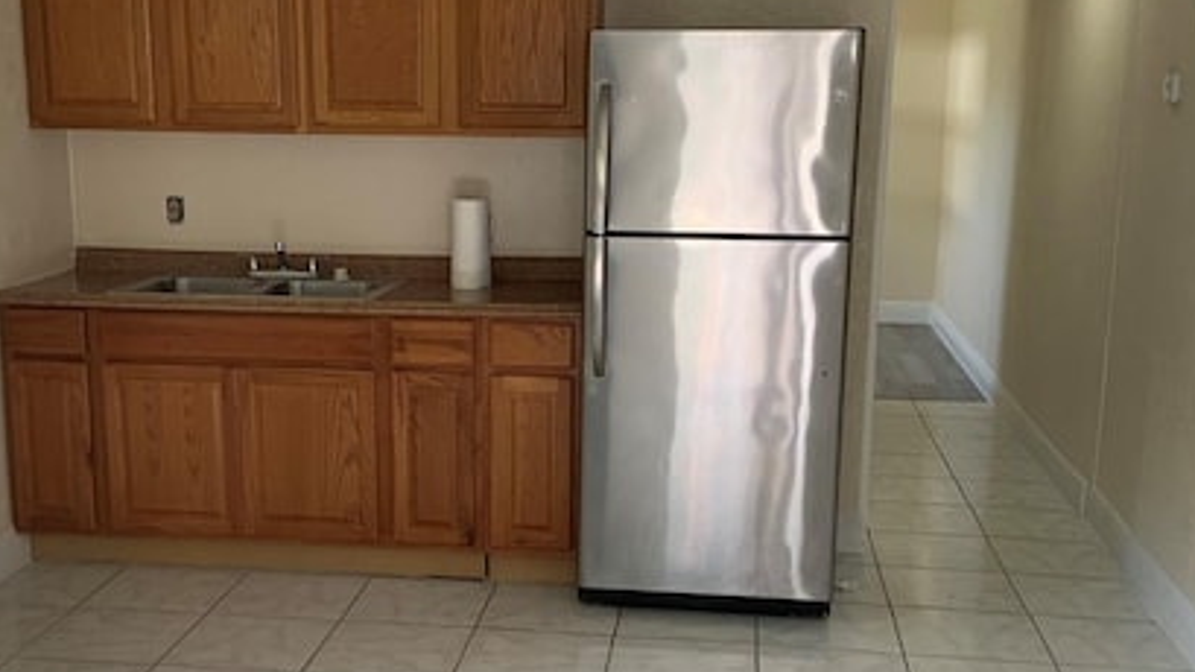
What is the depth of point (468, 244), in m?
4.664
